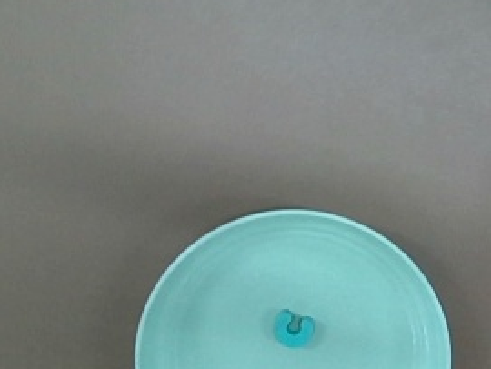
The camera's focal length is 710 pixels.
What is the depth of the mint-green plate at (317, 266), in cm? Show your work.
True size ≈ 19.7 cm
Edge pixels: (135, 360), (450, 360)
Apparent size = 450 - 135 = 315 px
Distance = focal length · true size / apparent size = 710 · 19.7 / 315 = 44.4 cm
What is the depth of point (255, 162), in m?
0.449
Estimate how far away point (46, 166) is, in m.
0.442
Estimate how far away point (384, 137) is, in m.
0.450
